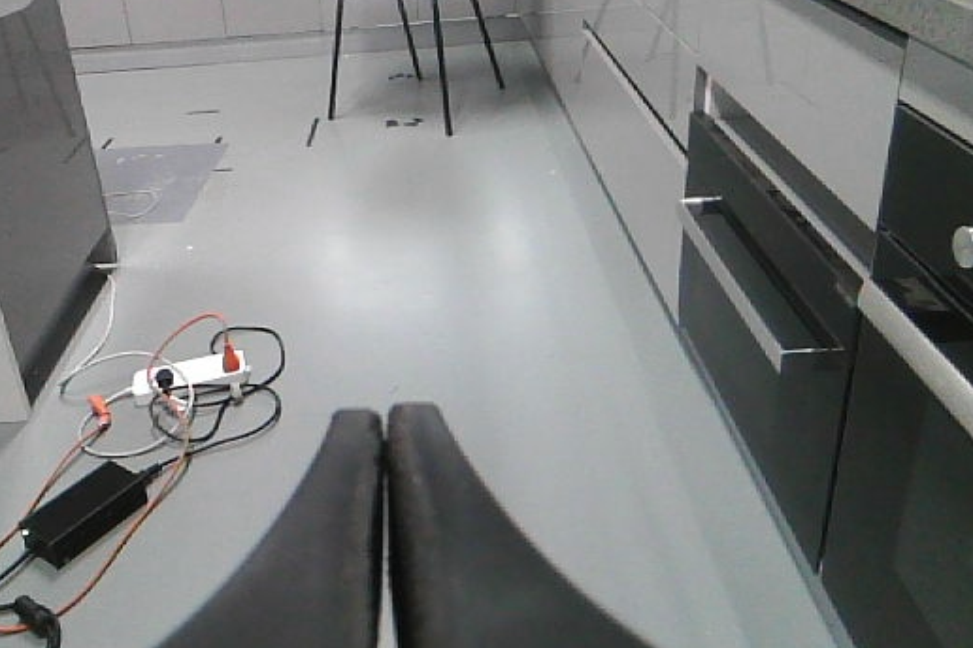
width (the black adapter at (57, 530)) (feet):
0.3
real distance the power strip at (204, 370) to the black adapter at (57, 530) (feet):
1.5
the black adapter at (57, 530) z-depth (feet):
4.5
